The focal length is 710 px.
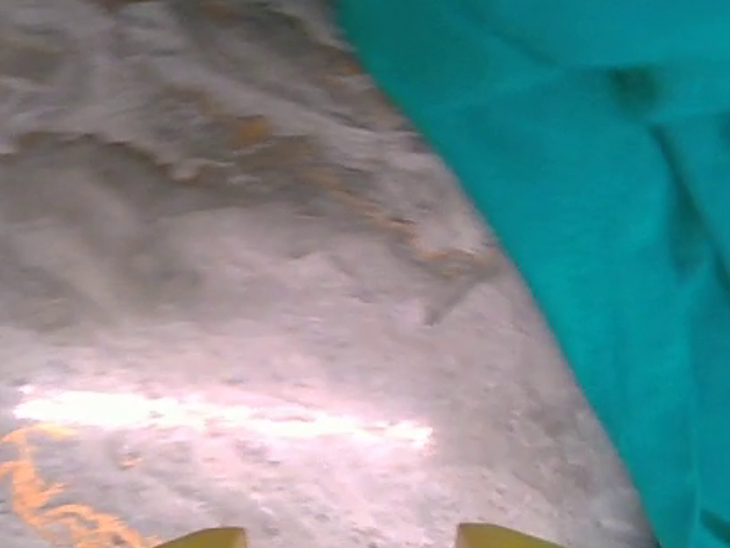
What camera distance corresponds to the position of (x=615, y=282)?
0.470 ft

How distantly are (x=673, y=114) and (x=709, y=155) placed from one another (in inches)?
0.54

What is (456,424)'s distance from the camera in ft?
0.495

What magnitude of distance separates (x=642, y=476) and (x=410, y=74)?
0.112m

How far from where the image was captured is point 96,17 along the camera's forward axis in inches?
4.02

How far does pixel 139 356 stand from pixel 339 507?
0.056 m

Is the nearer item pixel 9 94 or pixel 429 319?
pixel 9 94

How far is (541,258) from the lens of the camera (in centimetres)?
13.8

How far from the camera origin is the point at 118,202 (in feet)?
0.367

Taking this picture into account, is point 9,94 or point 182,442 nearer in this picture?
point 9,94

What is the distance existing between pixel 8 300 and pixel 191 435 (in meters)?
0.041

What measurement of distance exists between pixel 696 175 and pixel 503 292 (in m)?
0.042

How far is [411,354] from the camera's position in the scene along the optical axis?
141mm

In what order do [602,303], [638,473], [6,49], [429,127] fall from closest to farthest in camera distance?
1. [6,49]
2. [429,127]
3. [602,303]
4. [638,473]

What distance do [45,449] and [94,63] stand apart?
0.067 metres

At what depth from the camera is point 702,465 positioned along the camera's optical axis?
16.8 centimetres

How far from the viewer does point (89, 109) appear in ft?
0.348

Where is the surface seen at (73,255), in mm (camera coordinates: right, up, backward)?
(-47, 3, -112)

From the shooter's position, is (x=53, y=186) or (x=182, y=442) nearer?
(x=53, y=186)

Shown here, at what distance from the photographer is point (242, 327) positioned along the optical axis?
127 millimetres

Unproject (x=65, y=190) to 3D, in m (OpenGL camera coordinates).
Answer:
(-0.047, 0.013, -0.109)

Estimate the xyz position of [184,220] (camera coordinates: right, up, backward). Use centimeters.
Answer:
(-3.0, 0.9, -11.7)

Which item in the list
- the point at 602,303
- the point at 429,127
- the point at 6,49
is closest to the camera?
the point at 6,49
